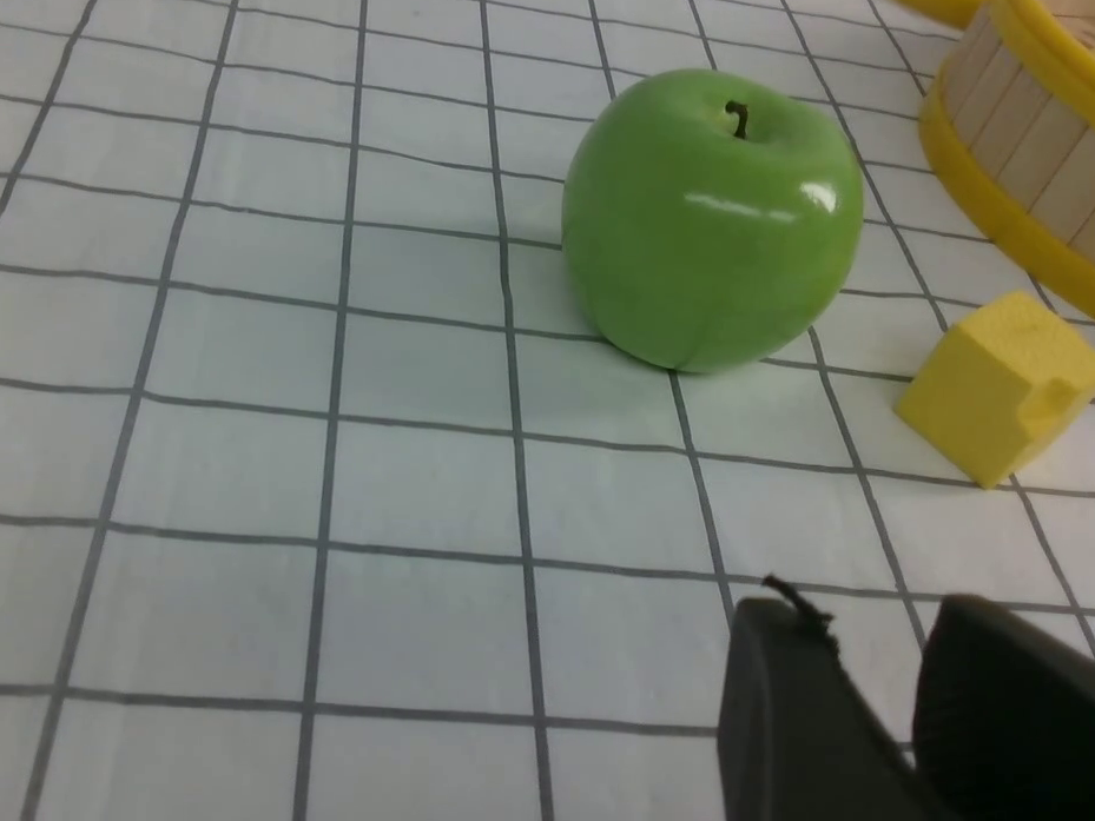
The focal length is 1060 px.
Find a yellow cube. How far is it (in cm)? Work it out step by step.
Pixel: (1010, 377)
Edges: (943, 453), (1060, 319)
Size in the image = sqrt((1060 - 943)**2 + (453 - 319)**2) = 178 px
True size ~ 4.8 cm
Depth = focal length * true size / size in the image = 1060 * 4.8 / 178 = 28.6 cm
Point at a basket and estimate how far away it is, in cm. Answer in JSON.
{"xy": [1063, 157], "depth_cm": 35.8}
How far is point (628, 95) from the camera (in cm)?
28.3
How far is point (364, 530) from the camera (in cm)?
25.0
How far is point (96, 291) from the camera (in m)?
0.286
